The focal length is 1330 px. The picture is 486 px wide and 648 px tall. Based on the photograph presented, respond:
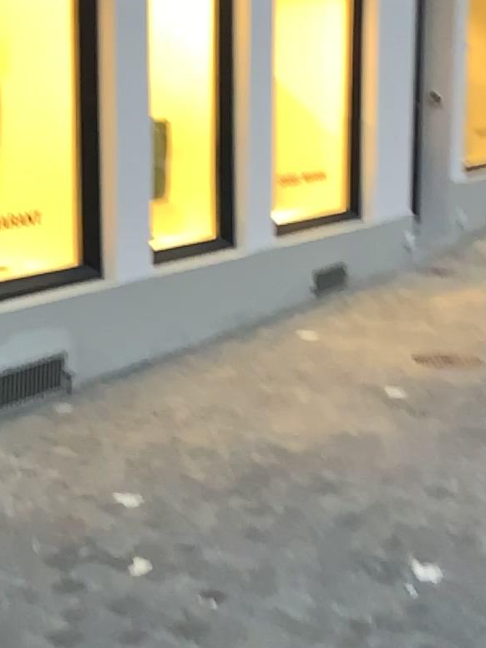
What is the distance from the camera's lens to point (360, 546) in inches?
150

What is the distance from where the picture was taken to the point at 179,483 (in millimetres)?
4292

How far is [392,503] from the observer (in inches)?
165

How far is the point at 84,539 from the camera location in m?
3.80

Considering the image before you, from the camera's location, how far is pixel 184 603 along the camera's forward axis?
3.40 metres

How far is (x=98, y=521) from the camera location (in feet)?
13.0
